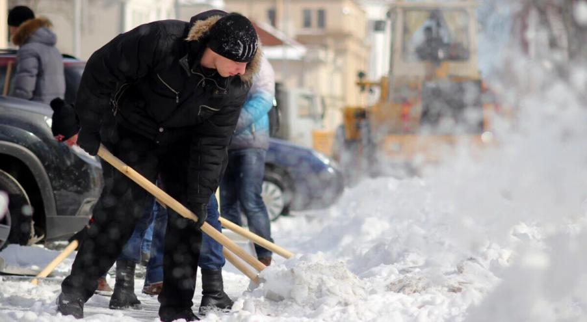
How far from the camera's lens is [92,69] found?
31.5 ft

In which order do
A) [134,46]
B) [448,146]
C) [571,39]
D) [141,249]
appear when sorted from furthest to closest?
[571,39], [448,146], [141,249], [134,46]

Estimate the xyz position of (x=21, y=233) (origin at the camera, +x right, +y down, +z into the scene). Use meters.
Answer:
(-1.87, 0.49, 14.15)

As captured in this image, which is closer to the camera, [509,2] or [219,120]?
[219,120]

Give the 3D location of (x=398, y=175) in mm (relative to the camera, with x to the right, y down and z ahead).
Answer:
(1710, 244, 33750)

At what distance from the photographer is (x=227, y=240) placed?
10.9 metres

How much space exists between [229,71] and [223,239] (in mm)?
1529

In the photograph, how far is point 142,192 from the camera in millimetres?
10422

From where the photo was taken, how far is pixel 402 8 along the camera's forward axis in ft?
119

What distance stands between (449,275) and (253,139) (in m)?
2.84

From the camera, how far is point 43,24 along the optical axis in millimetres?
16922

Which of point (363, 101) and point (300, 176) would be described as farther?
point (363, 101)

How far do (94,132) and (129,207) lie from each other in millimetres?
545

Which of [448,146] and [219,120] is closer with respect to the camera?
[219,120]

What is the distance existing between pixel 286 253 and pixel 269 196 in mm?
11714

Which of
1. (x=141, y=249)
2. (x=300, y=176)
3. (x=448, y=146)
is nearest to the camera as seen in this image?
(x=141, y=249)

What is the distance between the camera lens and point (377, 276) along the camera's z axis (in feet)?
41.0

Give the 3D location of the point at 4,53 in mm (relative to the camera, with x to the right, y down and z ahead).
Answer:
(-2461, -918, 17578)

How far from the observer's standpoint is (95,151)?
1005 cm

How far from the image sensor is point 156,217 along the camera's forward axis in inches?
509

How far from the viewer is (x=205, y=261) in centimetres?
1155

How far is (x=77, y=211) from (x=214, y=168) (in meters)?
4.35

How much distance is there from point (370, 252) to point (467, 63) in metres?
21.9
